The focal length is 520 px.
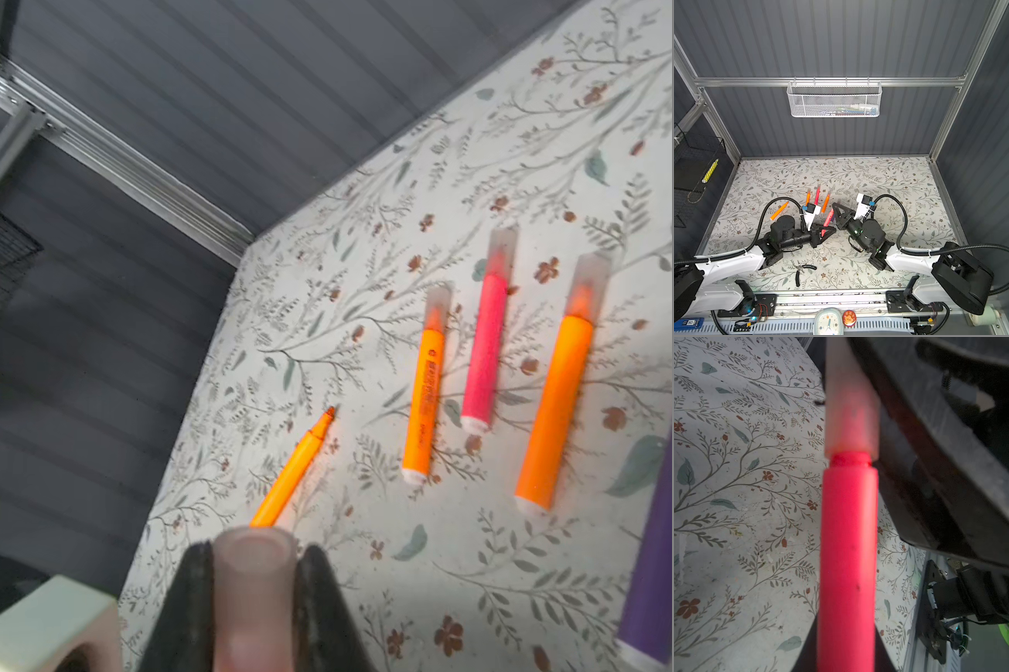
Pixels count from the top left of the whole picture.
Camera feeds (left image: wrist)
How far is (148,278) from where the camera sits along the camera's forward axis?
0.76 m

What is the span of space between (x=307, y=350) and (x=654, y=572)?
340 millimetres

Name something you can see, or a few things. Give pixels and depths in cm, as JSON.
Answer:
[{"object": "uncapped orange pen", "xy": [293, 470], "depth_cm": 43.1}]

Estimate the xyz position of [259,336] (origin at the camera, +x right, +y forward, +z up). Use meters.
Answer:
(-0.098, 0.628, 0.002)

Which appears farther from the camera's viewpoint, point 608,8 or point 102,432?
point 102,432

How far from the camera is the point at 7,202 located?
0.64m

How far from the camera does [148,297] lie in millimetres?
749

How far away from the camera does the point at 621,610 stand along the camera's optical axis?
0.753ft

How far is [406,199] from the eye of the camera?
506mm

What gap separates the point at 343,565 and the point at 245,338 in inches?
13.60

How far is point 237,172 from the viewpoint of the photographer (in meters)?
0.75

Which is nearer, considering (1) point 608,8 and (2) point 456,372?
(2) point 456,372

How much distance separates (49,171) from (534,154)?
2.094 ft

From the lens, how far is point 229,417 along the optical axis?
586mm

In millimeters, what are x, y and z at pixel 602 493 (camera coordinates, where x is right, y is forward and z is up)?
(116, 264, -65)

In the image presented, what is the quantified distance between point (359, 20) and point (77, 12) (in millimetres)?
348

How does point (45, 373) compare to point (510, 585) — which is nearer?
point (510, 585)

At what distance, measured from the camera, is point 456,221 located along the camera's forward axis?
1.425ft
